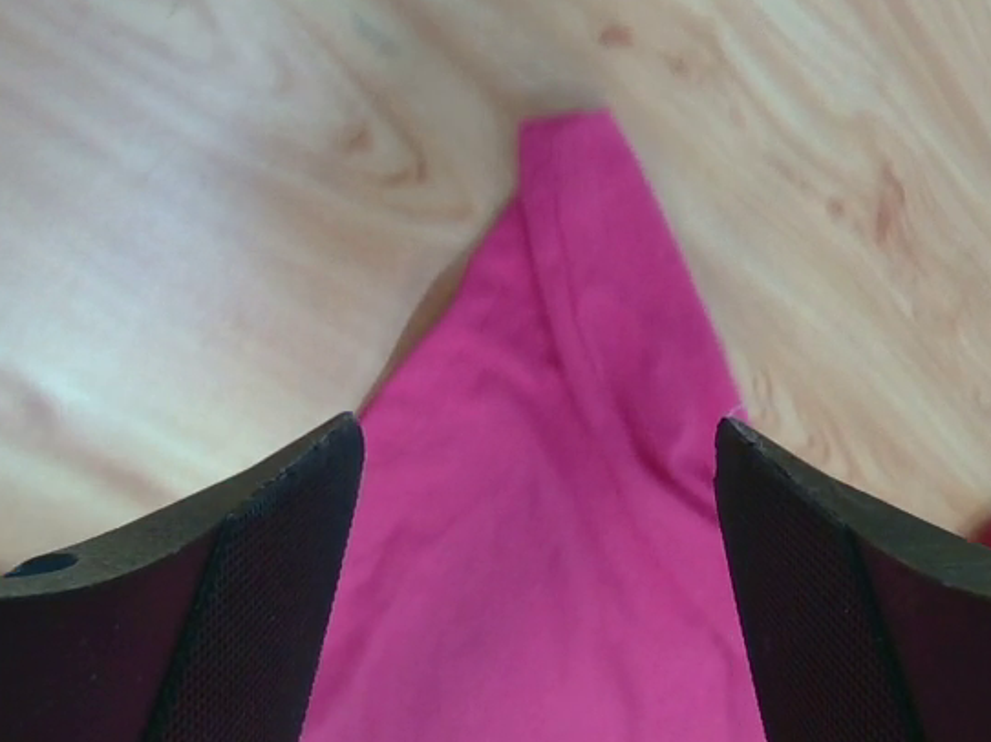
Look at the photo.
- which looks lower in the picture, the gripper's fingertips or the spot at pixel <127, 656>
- The spot at pixel <127, 656>
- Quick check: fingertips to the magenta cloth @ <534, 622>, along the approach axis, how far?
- About 1.1 centimeters
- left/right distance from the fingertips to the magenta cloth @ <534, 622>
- Left: 0.1 centimeters
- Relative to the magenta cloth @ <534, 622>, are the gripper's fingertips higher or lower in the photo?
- Higher
